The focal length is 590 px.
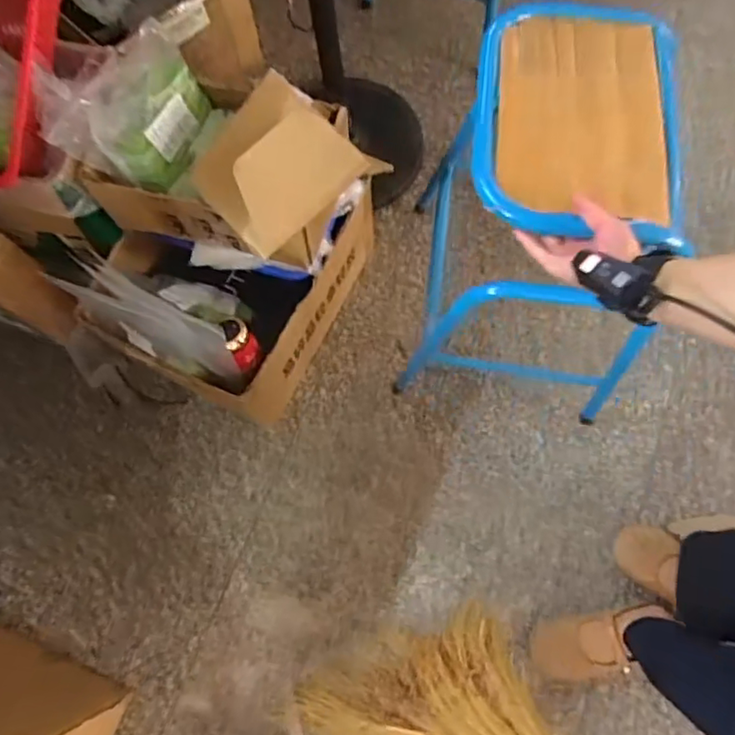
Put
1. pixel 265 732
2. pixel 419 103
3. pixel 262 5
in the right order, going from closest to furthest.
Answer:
pixel 265 732, pixel 419 103, pixel 262 5

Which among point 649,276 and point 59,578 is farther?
point 59,578

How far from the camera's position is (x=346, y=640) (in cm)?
94.3

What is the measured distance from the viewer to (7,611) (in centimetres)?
99.3

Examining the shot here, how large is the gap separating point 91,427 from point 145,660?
41.8 cm

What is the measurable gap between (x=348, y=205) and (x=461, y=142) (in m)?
0.225

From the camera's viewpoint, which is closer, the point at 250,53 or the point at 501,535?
the point at 501,535

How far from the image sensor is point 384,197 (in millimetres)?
1192

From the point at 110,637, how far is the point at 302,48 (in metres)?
1.238

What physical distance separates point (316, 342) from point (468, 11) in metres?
0.852

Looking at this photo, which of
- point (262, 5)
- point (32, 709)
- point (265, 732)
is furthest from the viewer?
point (262, 5)

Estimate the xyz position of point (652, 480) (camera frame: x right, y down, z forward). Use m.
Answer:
(0.490, 0.194, 1.013)

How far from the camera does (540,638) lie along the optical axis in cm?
91.2

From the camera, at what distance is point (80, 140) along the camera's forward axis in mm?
787

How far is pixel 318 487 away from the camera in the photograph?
1.036 meters

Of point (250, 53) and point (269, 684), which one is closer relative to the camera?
point (269, 684)

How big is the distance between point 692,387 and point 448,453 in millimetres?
452

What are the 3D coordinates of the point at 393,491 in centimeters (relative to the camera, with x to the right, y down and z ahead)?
(4.6, 21.6, 103.1)

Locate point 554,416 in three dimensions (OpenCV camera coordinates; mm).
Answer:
(332, 87, 1048)

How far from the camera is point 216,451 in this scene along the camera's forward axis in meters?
1.060

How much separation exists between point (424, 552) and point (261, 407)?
389 millimetres

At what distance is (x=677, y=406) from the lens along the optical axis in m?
1.047

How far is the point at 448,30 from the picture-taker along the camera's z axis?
53.25 inches
